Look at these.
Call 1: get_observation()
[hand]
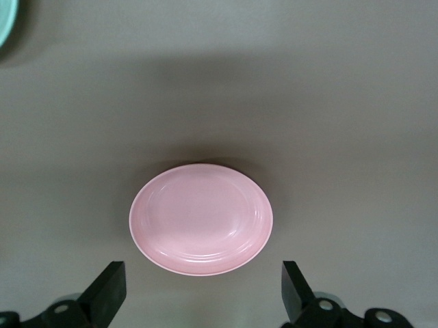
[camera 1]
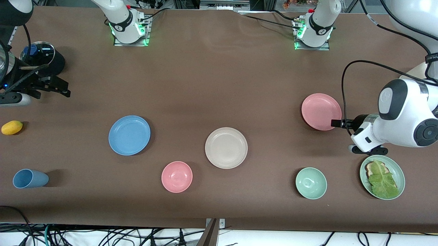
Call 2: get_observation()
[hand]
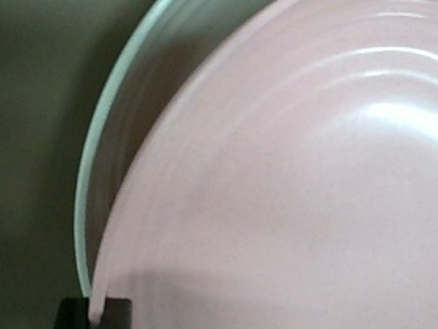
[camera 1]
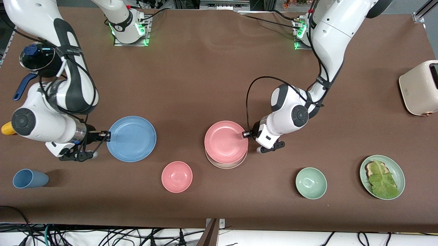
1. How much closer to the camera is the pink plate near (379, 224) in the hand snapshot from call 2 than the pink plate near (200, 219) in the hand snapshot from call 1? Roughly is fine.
20 centimetres
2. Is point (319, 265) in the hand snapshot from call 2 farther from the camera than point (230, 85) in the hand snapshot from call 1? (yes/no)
no
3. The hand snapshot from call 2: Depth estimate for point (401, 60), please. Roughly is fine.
17 centimetres
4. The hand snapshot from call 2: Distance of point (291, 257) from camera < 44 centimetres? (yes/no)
yes
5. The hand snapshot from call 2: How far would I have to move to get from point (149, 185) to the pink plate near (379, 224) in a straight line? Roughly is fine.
8 centimetres
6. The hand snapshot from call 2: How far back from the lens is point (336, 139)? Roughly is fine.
17 centimetres
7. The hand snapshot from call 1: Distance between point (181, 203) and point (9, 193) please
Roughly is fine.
23 centimetres
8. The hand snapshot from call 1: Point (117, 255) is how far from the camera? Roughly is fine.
42 centimetres
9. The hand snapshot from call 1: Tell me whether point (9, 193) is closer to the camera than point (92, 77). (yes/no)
no
